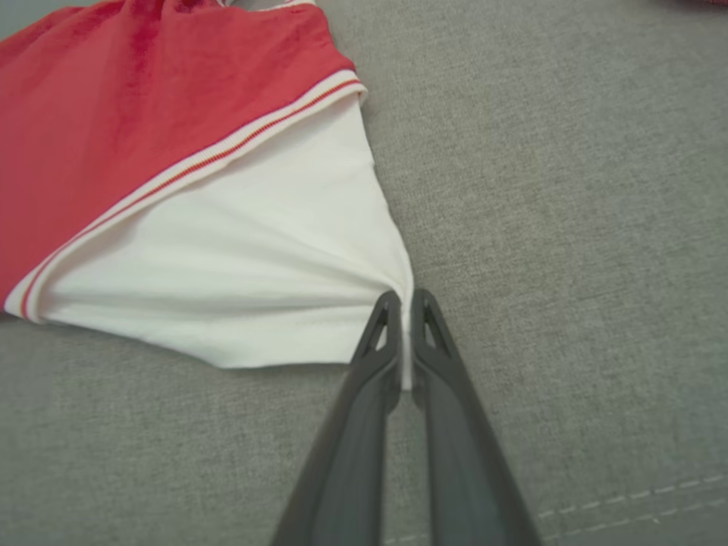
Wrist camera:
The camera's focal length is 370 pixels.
[request] So how far away from us is the spot at pixel 219,153 in this picture?
[reply] about 0.150 meters
[request] Give the 3D distance separating the spot at pixel 221,84 and the spot at pixel 21,469.
[reply] about 0.171 meters
[request] Which is farther away in this picture, the spot at pixel 368,447 or the spot at pixel 205,117?
[reply] the spot at pixel 205,117
[request] What depth would a depth sensor at the camera report for the spot at pixel 21,469?
[reply] about 0.139 meters
